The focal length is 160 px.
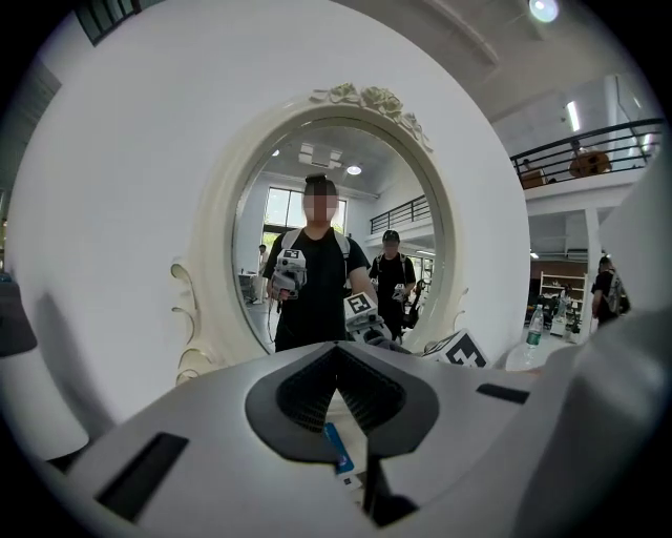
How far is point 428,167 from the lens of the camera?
1.031ft

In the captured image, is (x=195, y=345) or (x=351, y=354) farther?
(x=195, y=345)

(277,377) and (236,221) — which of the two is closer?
(277,377)

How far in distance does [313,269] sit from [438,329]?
0.610 m

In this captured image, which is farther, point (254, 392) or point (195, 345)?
point (195, 345)

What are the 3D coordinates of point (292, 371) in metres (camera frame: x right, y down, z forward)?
(-0.021, 0.052, 0.070)

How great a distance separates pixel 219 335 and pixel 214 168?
0.237 meters

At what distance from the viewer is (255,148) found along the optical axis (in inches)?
7.46

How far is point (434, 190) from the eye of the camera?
33.8 centimetres

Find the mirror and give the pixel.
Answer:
(314, 200)

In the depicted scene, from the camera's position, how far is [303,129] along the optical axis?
251mm

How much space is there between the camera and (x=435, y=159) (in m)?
0.302

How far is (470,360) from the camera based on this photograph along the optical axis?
0.464 feet

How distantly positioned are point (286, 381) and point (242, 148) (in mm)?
281

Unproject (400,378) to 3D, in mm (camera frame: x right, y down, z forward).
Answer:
(30, 51, 61)

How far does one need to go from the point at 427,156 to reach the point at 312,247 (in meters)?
0.634

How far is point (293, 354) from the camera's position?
8.9 centimetres

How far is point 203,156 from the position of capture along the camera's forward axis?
0.166m
